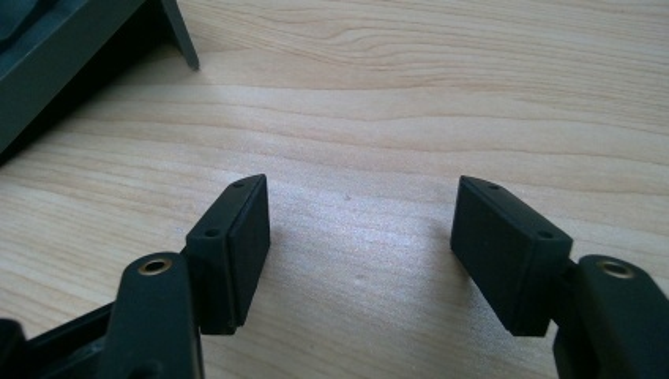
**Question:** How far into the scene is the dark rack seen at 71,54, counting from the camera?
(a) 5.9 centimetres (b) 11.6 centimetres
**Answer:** (b) 11.6 centimetres

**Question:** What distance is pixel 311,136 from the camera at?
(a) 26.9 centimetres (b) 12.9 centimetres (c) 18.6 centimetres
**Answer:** (b) 12.9 centimetres

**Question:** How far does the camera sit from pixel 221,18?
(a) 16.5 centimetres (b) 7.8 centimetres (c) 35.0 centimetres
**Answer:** (a) 16.5 centimetres

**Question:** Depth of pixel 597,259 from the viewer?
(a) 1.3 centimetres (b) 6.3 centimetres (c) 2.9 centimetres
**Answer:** (b) 6.3 centimetres

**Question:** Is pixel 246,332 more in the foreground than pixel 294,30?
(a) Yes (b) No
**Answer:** (a) Yes

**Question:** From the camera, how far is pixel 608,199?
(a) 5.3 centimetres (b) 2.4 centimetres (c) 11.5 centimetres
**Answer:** (c) 11.5 centimetres

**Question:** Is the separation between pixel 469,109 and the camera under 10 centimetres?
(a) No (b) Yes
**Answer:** (a) No

